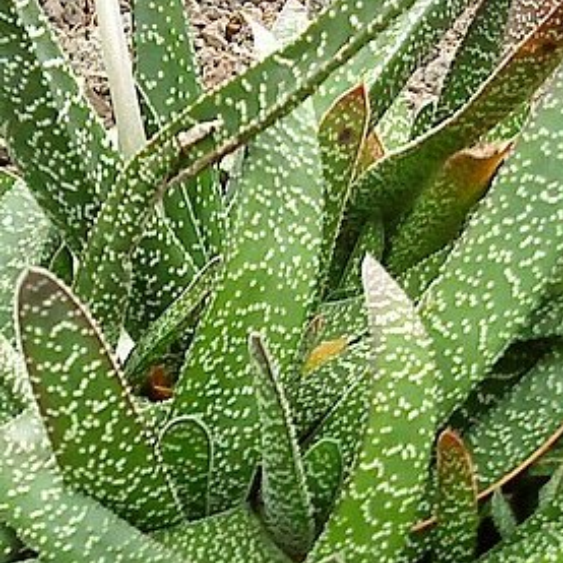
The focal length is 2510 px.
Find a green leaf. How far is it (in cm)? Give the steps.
Location: (255, 301)
Edges: (214, 509), (303, 106)
Size in the image = √((303 − 214)² + (509 − 106)²) = 413 px
Physical size ≈ 11.5 cm
Distance = focal length × physical size / size in the image = 2510 × 11.5 / 413 = 69.9 cm
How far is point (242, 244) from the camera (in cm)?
70.0
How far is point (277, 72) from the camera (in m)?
0.678
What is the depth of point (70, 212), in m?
0.743
